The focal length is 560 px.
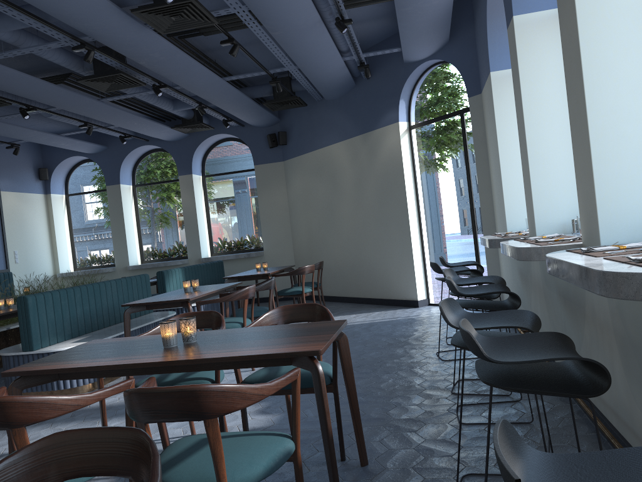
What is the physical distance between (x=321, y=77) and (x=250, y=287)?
3787 mm

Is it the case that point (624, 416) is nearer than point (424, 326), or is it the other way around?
point (624, 416)

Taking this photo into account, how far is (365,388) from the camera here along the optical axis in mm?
4236

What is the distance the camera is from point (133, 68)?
6778mm

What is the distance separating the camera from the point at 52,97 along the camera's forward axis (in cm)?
734

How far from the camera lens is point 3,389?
2.32 m

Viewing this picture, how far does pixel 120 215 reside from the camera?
37.5ft

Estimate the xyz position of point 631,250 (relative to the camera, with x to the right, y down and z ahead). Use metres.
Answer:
(1.21, 0.04, 2.17)

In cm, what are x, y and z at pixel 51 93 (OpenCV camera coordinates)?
(-349, -191, 722)

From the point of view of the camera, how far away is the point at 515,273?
556cm

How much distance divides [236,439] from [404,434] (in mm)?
1463

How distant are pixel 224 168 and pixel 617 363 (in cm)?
973

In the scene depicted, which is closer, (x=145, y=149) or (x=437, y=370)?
(x=437, y=370)

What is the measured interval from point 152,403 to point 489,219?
5.78 m

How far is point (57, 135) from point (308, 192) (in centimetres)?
457

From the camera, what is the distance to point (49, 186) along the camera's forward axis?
1171 centimetres

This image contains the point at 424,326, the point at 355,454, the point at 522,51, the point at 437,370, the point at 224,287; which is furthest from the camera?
the point at 424,326

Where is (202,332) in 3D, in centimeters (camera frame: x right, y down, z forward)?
(-63, 48, 295)

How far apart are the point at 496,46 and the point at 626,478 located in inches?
218

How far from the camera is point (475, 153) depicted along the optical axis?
22.6ft

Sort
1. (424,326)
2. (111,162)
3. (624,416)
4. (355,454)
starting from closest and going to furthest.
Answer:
(624,416) → (355,454) → (424,326) → (111,162)

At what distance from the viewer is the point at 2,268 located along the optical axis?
10331 mm

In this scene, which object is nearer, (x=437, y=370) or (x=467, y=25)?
(x=437, y=370)
